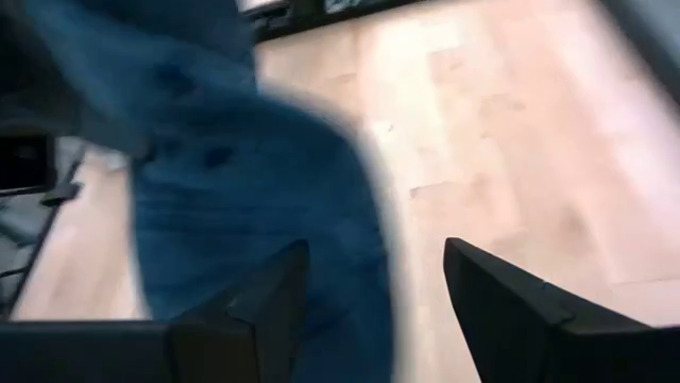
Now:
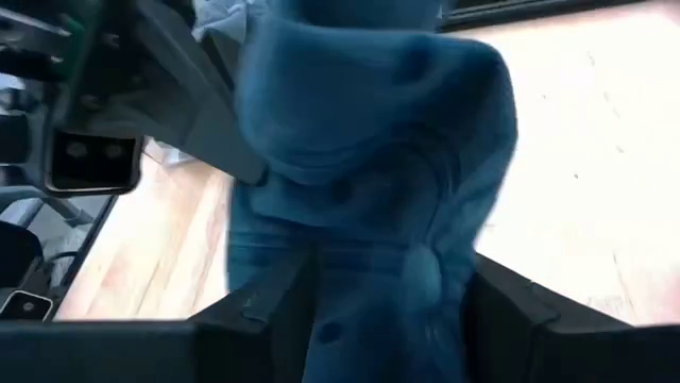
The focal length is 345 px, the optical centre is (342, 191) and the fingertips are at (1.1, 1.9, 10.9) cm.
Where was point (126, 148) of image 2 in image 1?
[38, 148]
